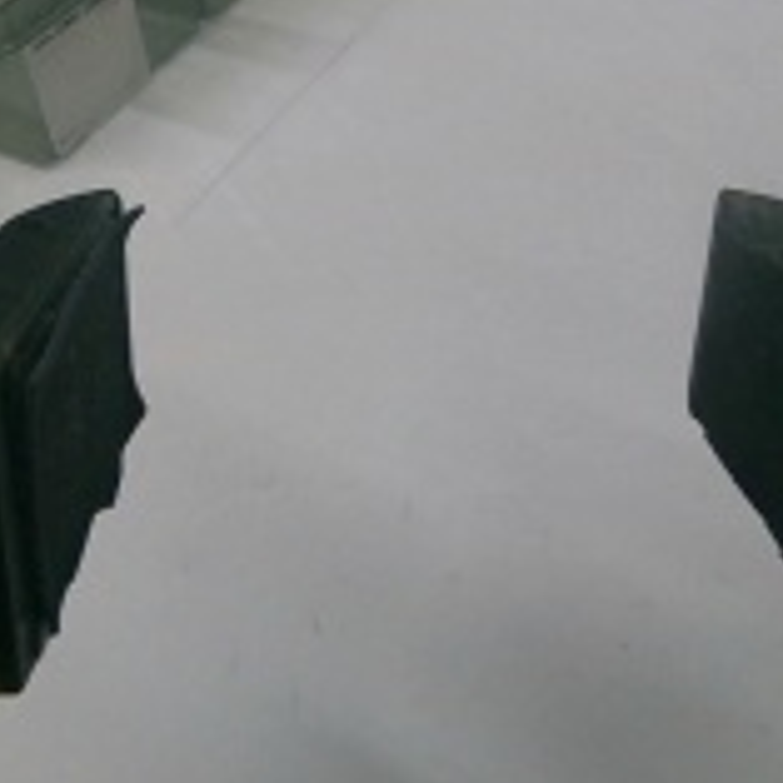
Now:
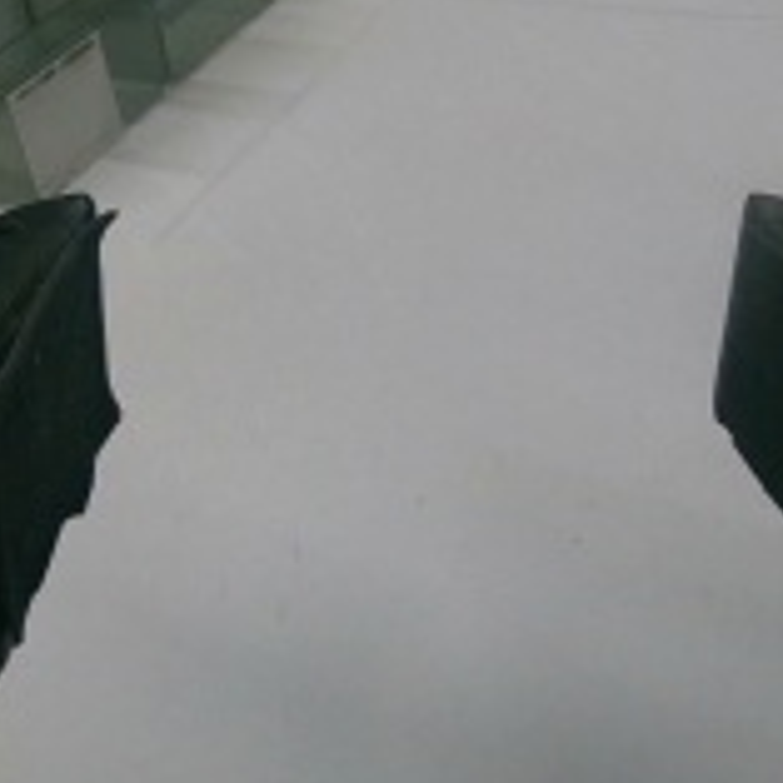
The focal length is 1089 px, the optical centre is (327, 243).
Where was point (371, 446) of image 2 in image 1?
[409, 496]
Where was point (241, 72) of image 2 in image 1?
[285, 9]
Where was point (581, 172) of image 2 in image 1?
[656, 169]
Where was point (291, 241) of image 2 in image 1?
[332, 229]
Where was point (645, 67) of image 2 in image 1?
[735, 40]
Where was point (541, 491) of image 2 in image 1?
[594, 571]
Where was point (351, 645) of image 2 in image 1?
[378, 744]
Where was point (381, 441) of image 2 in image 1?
[421, 491]
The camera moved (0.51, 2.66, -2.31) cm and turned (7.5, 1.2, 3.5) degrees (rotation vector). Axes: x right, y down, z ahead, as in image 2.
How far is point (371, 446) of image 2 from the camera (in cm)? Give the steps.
In image 1: (409, 496)
Lens distortion: small
Corrected for the turn = (409, 496) rotated by (-7.5, -1.2, -3.5) degrees = (409, 646)
Disparity in y = 646 − 446 = 200 px
Pixels from centre = 646 − 243 = 403 px
Depth = (focal length × move down − pixels from centre × move ahead) / disparity = (1089 × 2.66 − 403 × (-2.31)) / 200 = (2896.74 − (-930.93)) / 200 = 3827.67 / 200 = 19.1 cm
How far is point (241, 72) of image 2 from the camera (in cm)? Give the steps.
In image 1: (285, 9)
Lens distortion: small
Corrected for the turn = (285, 9) rotated by (-7.5, -1.2, -3.5) degrees = (253, 158)
Disparity in y = 158 − 72 = 86 px
Pixels from centre = 158 − 243 = -85 px
Depth = (focal length × move down − pixels from centre × move ahead) / disparity = (1089 × 2.66 − (-85) × (-2.31)) / 86 = (2896.74 − 196.35) / 86 = 2700.39 / 86 = 31.4 cm
